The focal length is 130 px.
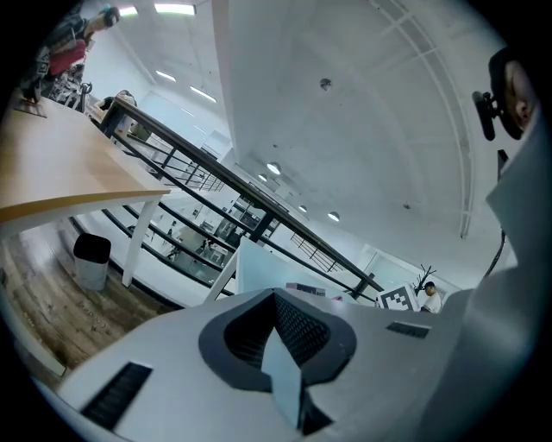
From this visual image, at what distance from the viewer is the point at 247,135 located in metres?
3.79

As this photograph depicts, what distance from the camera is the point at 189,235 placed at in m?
4.88

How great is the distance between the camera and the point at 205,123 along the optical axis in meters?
3.91

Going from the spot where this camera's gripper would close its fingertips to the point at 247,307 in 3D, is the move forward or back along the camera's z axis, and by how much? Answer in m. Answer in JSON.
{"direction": "back", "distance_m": 0.033}

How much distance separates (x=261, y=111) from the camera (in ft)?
8.97

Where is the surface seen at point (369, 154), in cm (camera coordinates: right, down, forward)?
(221.0, -162.1, 251.4)

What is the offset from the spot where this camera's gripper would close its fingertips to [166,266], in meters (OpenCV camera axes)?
(-0.931, 0.321, 0.750)

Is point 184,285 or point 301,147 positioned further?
point 301,147

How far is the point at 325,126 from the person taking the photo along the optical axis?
8.672 ft

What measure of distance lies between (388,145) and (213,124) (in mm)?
5580

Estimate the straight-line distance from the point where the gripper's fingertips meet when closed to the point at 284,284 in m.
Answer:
0.52

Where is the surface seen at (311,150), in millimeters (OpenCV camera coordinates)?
(1066, -2197, 3644)

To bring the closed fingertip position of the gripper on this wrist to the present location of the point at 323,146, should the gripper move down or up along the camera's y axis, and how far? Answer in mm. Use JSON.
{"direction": "up", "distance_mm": 2178}

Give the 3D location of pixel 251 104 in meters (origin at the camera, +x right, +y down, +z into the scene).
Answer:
(-0.573, -2.592, 2.270)

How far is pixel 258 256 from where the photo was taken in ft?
2.11

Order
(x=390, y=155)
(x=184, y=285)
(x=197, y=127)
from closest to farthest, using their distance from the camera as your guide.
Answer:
(x=184, y=285) < (x=390, y=155) < (x=197, y=127)

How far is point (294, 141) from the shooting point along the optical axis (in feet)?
12.05

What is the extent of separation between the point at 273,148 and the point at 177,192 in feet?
11.89

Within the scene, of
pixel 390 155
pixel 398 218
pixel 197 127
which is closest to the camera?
pixel 390 155

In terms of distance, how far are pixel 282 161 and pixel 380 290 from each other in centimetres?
514.6

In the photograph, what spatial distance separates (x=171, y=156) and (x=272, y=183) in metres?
5.68

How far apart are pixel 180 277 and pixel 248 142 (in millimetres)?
4838

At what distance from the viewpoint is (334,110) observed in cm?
212.7

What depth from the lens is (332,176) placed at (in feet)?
13.12

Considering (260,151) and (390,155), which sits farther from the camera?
(260,151)

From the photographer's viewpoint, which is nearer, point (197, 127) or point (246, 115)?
point (246, 115)

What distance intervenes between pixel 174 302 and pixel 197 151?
3.346 feet
